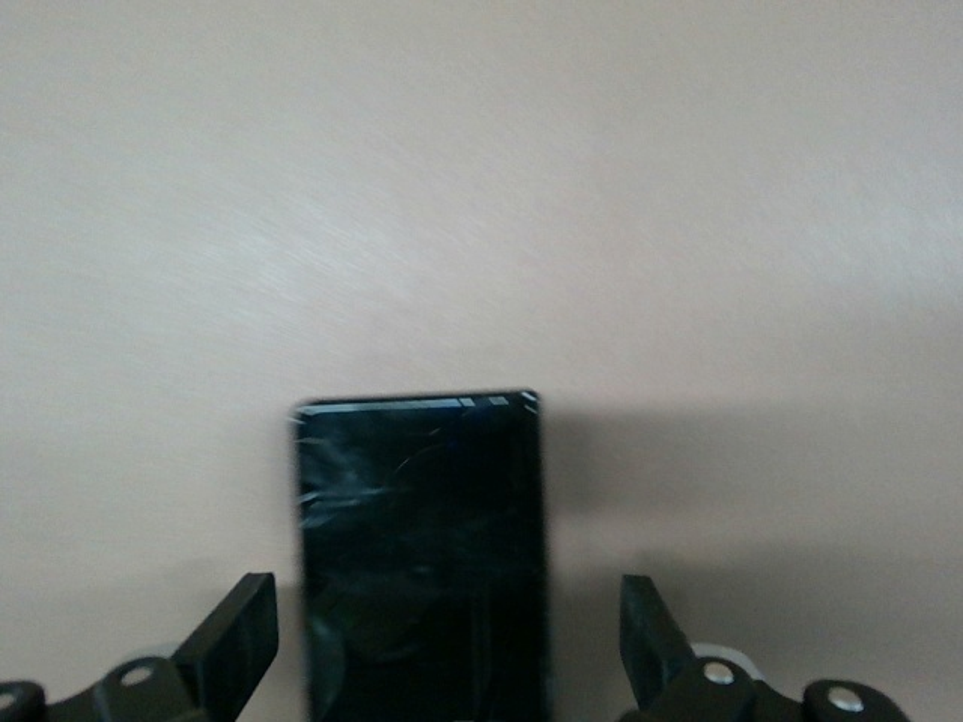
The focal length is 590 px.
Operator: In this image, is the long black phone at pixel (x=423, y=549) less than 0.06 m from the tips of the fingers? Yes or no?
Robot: yes
